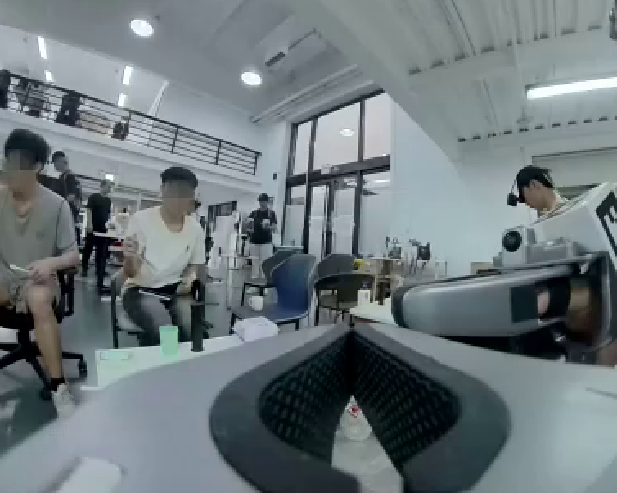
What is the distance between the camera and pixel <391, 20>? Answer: ~1.31 m
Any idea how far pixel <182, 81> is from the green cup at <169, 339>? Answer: ~6.42 m
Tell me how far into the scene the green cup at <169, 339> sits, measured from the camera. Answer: ~0.82 m
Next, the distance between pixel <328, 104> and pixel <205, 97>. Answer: ~3.25 m
